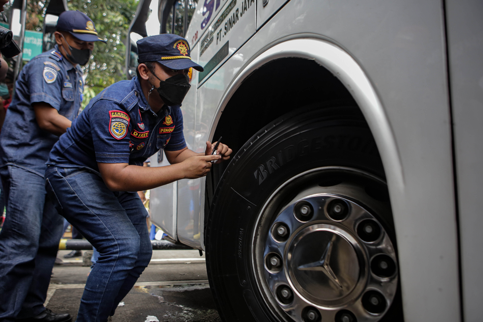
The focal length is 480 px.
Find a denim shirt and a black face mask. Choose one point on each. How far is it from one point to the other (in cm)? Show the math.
Denim shirt: pixel (118, 130), depth: about 163.4 cm
Black face mask: pixel (173, 89), depth: about 172.8 cm
Offset across the image: about 23.4 cm
Depth offset = 172.8 - 163.4 = 9.4 cm
Total distance = sqrt(offset across the image^2 + depth offset^2) = sqrt(23.4^2 + 9.4^2) = 25.2 cm
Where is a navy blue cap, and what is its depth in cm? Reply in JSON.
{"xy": [166, 51], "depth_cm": 170.2}
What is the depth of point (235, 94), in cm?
167.8
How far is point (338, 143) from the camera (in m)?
1.272
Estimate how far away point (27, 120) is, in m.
2.101
